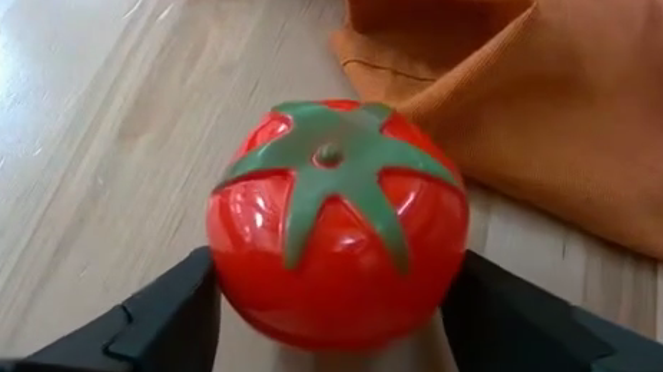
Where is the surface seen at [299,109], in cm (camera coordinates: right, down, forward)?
(-0.7, -1.6, 9.5)

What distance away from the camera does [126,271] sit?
0.400 feet

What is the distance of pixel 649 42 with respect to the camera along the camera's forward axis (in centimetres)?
13.5

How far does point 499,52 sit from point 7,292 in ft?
0.456

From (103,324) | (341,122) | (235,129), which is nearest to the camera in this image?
(103,324)

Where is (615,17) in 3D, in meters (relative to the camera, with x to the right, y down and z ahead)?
(0.073, -0.044, 0.125)

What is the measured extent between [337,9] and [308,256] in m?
0.115

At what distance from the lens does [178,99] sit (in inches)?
5.75

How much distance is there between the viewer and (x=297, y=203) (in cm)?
7.9

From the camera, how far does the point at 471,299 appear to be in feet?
0.292

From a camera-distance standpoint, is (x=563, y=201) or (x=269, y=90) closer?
(x=563, y=201)

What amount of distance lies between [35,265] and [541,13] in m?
0.141

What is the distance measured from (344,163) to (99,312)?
81mm

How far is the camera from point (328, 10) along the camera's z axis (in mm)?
164

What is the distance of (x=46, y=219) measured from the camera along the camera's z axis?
0.127 m

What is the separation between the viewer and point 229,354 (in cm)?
11.4

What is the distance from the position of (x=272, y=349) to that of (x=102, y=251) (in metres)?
0.055

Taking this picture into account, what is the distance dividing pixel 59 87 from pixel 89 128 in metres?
0.021

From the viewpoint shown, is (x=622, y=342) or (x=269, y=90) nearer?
(x=622, y=342)

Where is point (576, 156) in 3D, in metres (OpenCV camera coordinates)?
(0.064, -0.008, 0.126)

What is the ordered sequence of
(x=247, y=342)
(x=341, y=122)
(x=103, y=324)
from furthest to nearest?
(x=247, y=342)
(x=341, y=122)
(x=103, y=324)

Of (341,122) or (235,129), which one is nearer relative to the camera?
(341,122)

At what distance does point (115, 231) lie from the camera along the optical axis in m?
0.127
